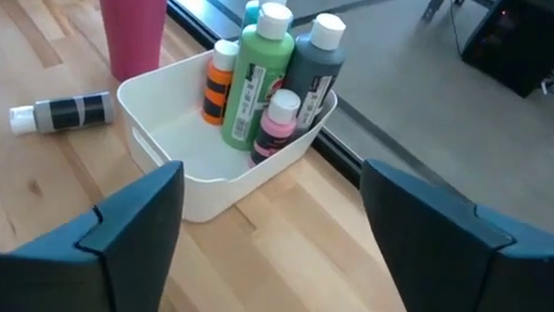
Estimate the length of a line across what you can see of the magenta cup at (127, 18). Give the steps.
True size ≈ 7.0 cm
Edge pixels: (103, 23), (166, 12)
Size in pixels = sqrt((166 - 103)^2 + (23 - 12)^2) = 64 px
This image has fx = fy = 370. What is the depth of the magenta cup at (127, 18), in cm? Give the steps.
Depth = focal length * true size / size in pixels = 370 * 7.0 / 64 = 40.5 cm
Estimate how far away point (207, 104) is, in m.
0.415
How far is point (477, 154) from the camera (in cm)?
178.3
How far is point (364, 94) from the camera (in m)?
1.969
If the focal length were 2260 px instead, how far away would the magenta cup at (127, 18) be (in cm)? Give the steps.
Depth = focal length * true size / size in pixels = 2260 * 7.0 / 64 = 247.2 cm
